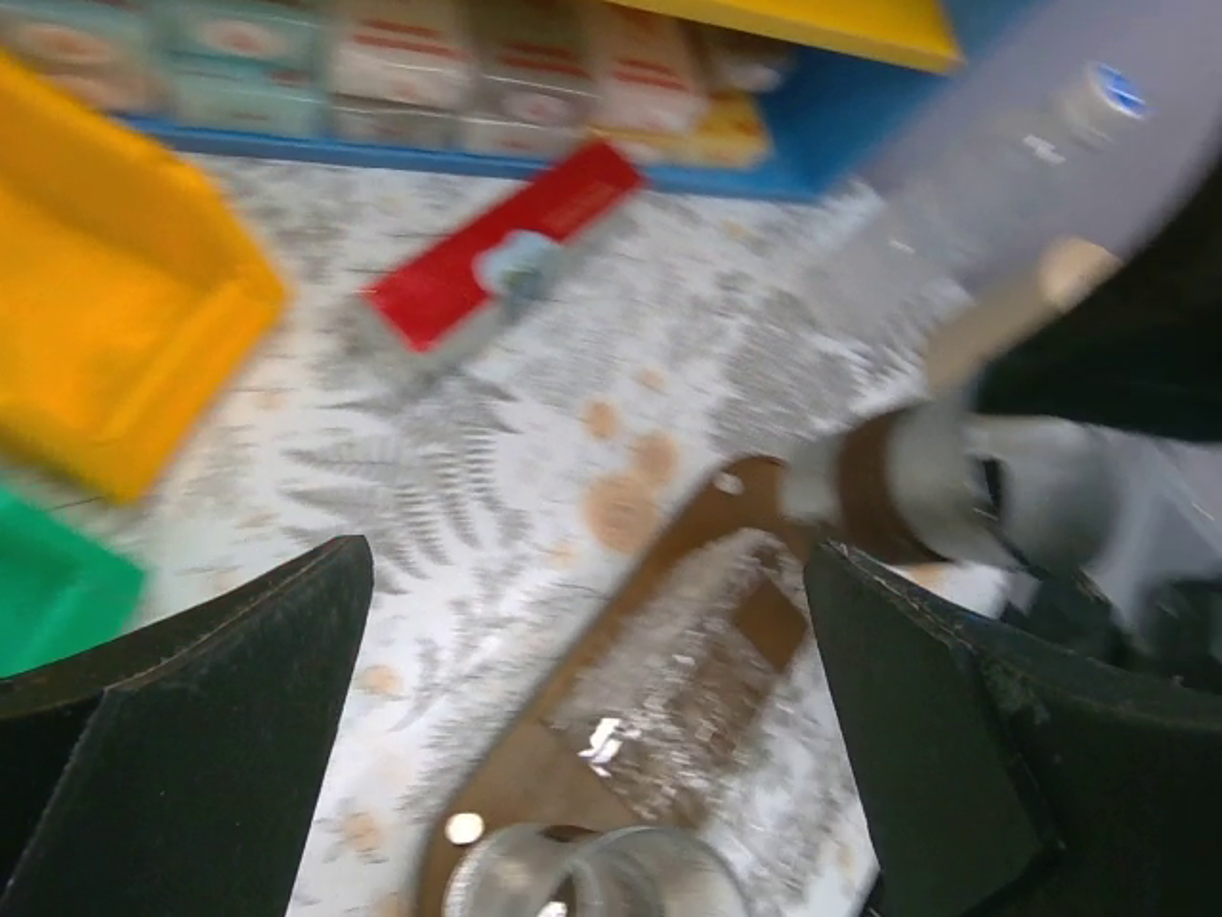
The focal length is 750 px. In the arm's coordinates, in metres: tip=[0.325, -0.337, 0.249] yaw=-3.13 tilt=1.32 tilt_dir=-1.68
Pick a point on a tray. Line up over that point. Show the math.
Tray: pixel (516, 767)
Spot straight below the gripper: (386, 685)
Gap right in the picture: about 0.055 m
Gap up in the picture: about -0.034 m
Picture right, in the arm's axes = (cos(yaw), sin(yaw)) = (cos(-3.13), sin(-3.13)) = (-1.000, -0.012)
Picture up, in the arm's axes = (-sin(yaw), cos(yaw)) = (0.012, -1.000)
Move = gap right * picture right + gap up * picture up = 0.055 * (-1.000, -0.012) + (-0.034) * (0.012, -1.000) = (-0.055, 0.033) m
Goal = tip + move = (0.325, -0.337) + (-0.055, 0.033) = (0.270, -0.304) m
Length of the move = sqrt((-0.055)^2 + 0.033^2) = 0.064 m
Lined up to begin with (within 0.02 m)? 0.064 >= 0.02, so no
